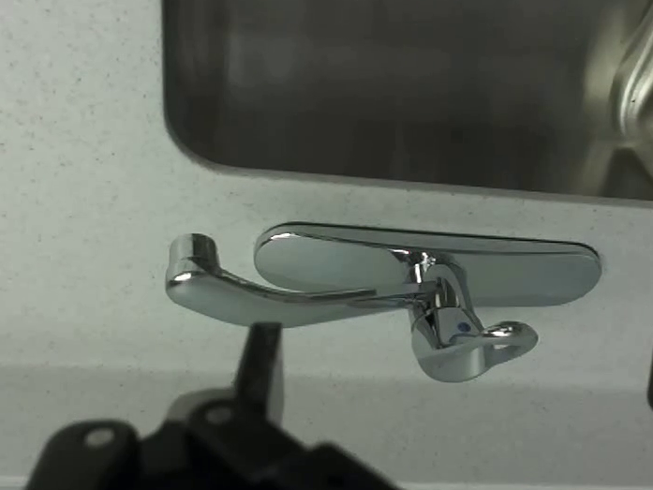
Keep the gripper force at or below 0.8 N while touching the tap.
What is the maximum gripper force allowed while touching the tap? The maximum gripper force allowed is 0.8 N.
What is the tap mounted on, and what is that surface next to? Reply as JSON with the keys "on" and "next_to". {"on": "speckled countertop", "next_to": "metal sink basin"}
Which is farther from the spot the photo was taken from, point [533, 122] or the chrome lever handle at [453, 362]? point [533, 122]
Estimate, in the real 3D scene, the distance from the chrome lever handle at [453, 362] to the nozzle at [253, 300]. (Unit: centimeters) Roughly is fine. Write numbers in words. sixteen centimetres
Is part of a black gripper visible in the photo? Yes, part of a black gripper can be seen at the bottom.
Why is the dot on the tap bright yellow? It isn't yellow; the dot is blue.
